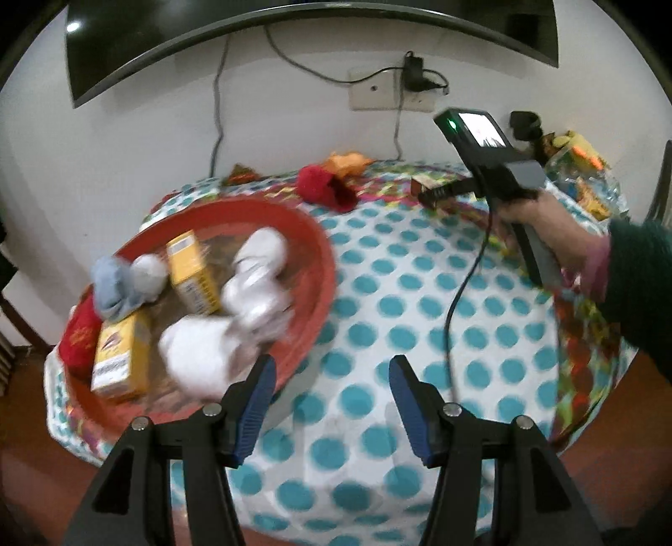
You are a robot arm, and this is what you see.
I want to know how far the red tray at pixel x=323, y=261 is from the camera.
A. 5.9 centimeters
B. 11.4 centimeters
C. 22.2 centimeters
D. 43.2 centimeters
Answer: C
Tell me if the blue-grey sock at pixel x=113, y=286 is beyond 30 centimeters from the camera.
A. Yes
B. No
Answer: B
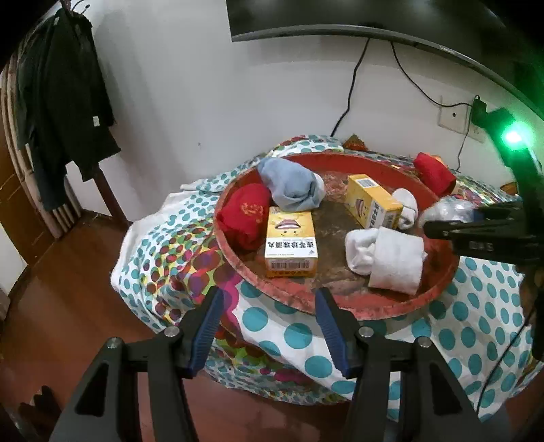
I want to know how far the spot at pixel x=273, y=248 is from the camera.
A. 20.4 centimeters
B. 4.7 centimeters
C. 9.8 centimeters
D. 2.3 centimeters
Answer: A
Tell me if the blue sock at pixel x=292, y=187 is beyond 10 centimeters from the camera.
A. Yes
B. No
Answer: A
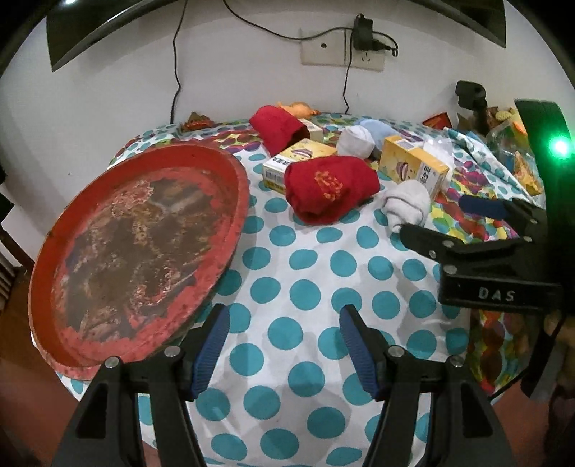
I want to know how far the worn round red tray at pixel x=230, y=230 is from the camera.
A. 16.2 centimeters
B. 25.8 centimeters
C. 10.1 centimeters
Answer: A
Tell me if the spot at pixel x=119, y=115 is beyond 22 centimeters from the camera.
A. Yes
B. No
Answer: A
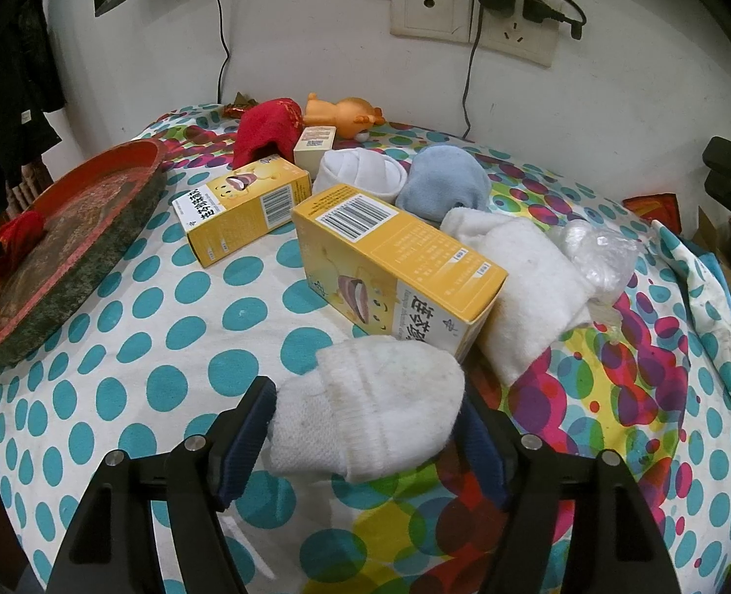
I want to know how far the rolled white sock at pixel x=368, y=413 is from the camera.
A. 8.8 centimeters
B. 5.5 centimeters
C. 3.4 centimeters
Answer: A
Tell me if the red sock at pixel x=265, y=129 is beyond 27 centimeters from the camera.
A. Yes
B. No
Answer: B
